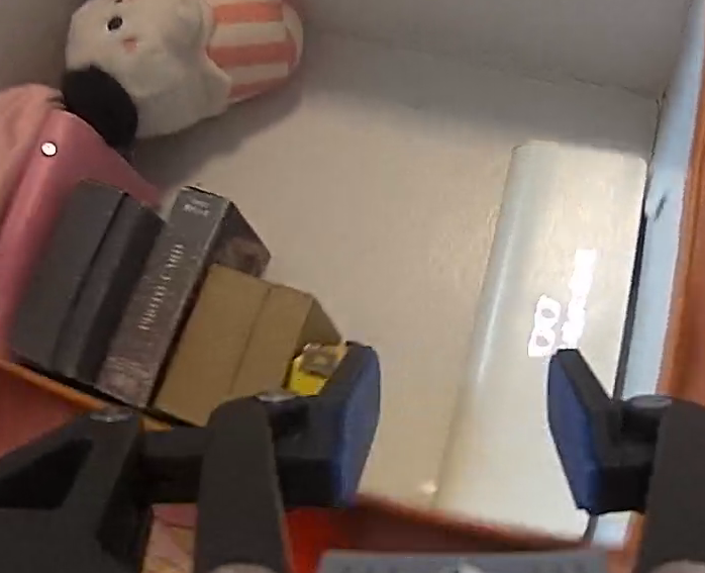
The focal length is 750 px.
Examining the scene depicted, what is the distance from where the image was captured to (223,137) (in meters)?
0.36

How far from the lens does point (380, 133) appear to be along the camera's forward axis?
345mm

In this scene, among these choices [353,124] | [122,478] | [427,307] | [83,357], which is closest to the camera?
[122,478]

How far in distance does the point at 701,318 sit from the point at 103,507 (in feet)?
0.80

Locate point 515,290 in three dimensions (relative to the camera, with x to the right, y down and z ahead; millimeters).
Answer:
(63, 2, 290)

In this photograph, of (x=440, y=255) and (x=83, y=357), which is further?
(x=440, y=255)

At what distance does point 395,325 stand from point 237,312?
7.3 cm

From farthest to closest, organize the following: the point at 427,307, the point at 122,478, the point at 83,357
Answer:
the point at 427,307, the point at 83,357, the point at 122,478

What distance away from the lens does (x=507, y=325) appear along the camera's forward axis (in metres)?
0.29

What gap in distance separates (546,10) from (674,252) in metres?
0.14

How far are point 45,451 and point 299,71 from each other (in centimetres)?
30.9

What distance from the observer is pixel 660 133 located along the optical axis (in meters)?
0.31

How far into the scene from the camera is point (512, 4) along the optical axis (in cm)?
30.3

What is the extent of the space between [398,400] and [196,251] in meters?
0.10

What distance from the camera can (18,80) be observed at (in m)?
0.32

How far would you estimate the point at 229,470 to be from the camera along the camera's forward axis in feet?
0.28

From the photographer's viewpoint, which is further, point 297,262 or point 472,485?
point 297,262

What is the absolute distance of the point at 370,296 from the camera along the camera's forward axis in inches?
12.60

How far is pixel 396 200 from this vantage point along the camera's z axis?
33.3 centimetres

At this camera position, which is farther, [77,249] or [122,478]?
[77,249]

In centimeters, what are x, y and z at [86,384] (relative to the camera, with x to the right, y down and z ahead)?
(-9.9, 3.8, 26.9)

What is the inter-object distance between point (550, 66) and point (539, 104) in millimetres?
19

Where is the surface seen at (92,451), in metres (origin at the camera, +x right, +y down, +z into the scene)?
(-0.031, 0.020, 0.086)
